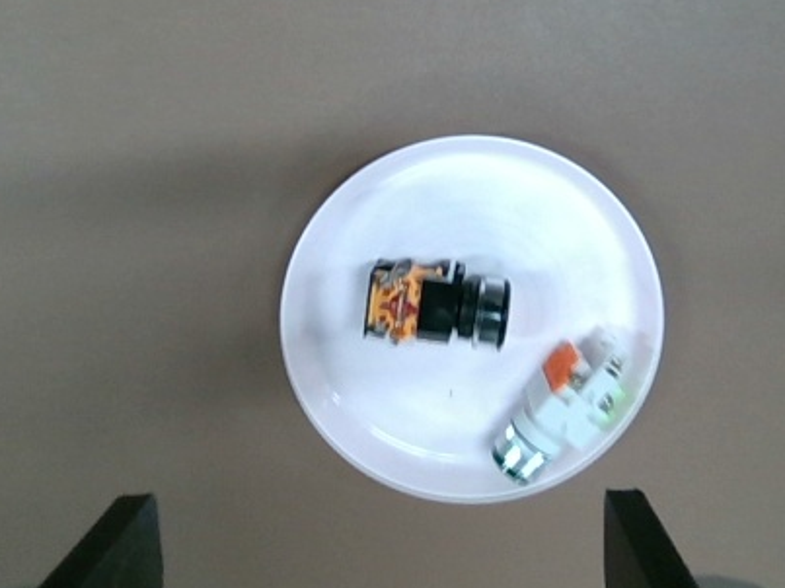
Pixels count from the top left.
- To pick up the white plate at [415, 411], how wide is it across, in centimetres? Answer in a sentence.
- The breadth of the white plate at [415, 411] is about 18.6 cm.
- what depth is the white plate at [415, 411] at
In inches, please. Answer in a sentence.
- Looking through the camera, the white plate at [415, 411] is about 15.4 in away.
